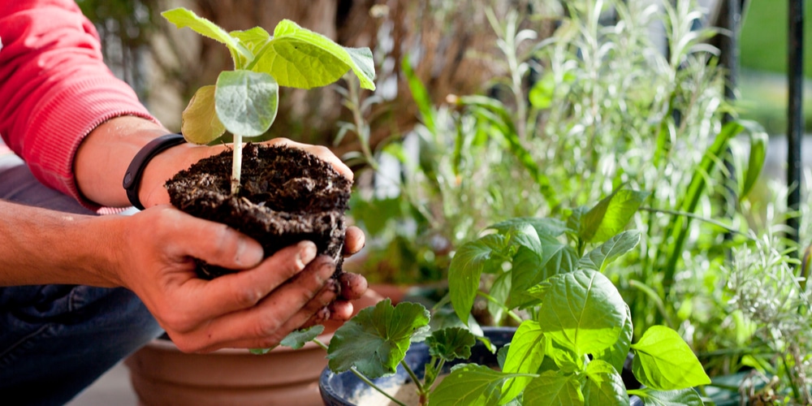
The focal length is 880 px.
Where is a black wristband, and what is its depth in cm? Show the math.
Position in the image: (142, 163)
Edges: (127, 197), (167, 134)
Span in the image = sqrt((167 - 127)^2 + (197 - 134)^2) = 75 px
Actual span ≈ 5.1 cm
Distance = focal length * actual span / span in the image = 880 * 5.1 / 75 = 59.8 cm
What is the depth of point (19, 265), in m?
0.56
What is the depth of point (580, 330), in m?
0.46
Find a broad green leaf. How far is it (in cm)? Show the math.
Position in the image: (312, 58)
Edges: (256, 55), (373, 70)
Span in the image = sqrt((373 - 256)^2 + (70 - 55)^2) = 118 px
Actual span ≈ 6.8 cm
Distance = focal length * actual span / span in the image = 880 * 6.8 / 118 = 50.7 cm
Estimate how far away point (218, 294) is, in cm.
45.2
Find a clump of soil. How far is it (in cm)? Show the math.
Position in the image: (268, 199)
Edges: (166, 186), (346, 209)
Span in the image = sqrt((346 - 166)^2 + (209 - 186)^2) = 181 px
Actual span ≈ 10.0 cm
Distance = focal length * actual span / span in the image = 880 * 10.0 / 181 = 48.6 cm
